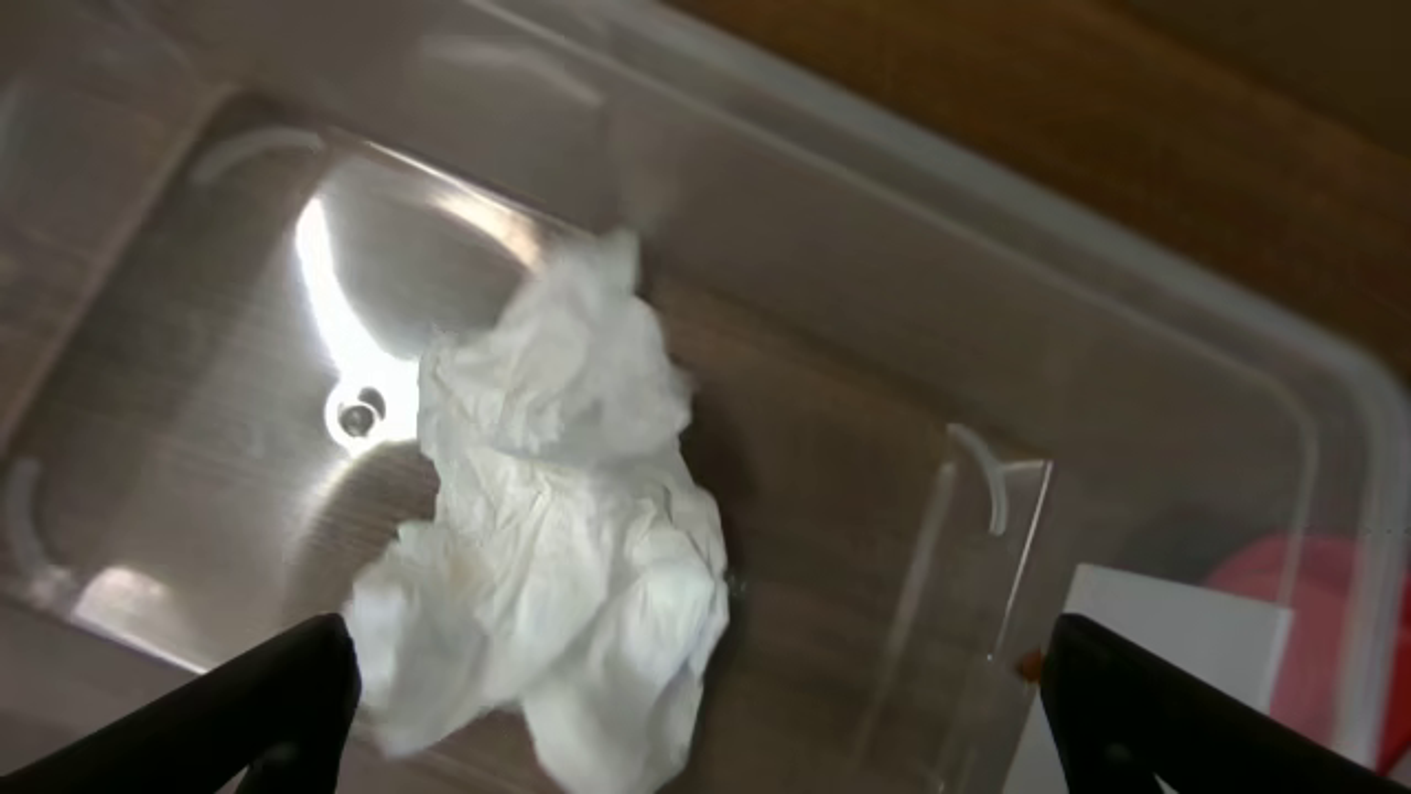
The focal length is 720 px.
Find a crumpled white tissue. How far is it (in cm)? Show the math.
Location: (563, 530)
Opposite edges: (435, 471), (726, 560)
Size in the image = √((726 − 435)² + (560 − 471)²) = 304 px
Physical size ≈ 7.8 cm
Depth = focal length × physical size / size in the image = 720 × 7.8 / 304 = 18.5 cm
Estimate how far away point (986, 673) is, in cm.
22.2
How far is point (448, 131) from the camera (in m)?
0.203
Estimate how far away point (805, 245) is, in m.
0.188
